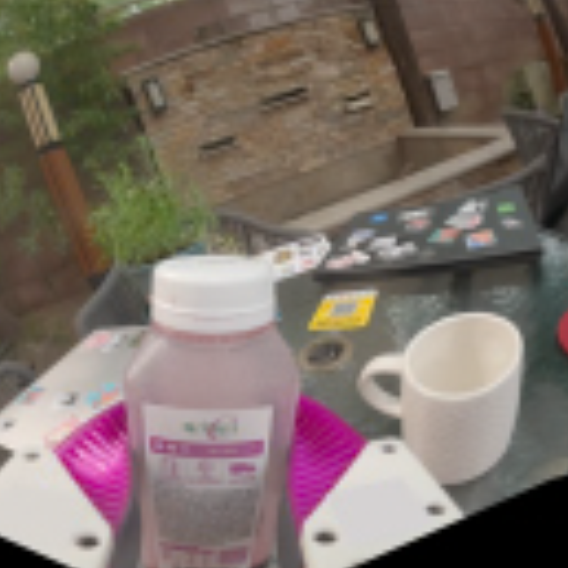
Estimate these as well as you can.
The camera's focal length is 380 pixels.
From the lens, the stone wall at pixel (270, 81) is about 3.18m away.
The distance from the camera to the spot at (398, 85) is 3.48m.
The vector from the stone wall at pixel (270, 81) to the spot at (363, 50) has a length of 1.06m.
